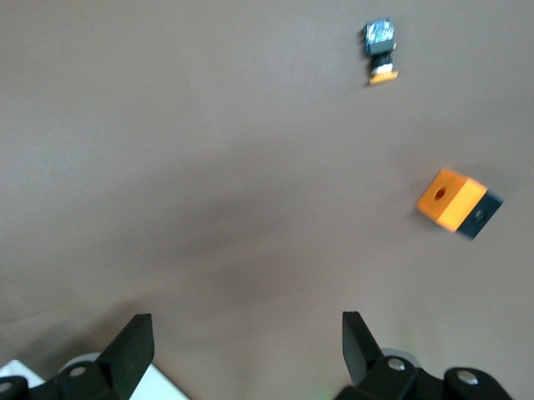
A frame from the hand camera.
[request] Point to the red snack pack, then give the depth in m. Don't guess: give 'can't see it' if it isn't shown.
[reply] can't see it
